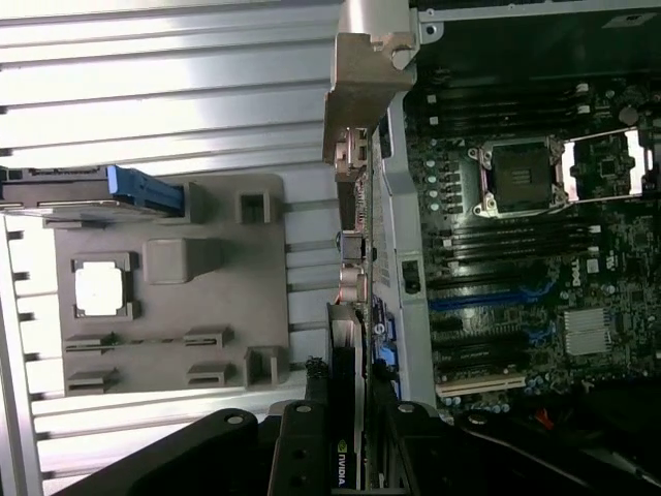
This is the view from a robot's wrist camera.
Measured from the camera, point column 637, row 112 is 40 centimetres away.
The camera is separated from point column 594, row 148 by 40 centimetres.
From where the picture was taken, point column 291, row 89 is about 40 centimetres away.
The depth of point column 463, row 403 is 40 centimetres.
The z-distance from the camera to point column 222, row 386 is 38 centimetres.
Seen from the camera, point column 144, row 292 lies at a depth of 39 centimetres.
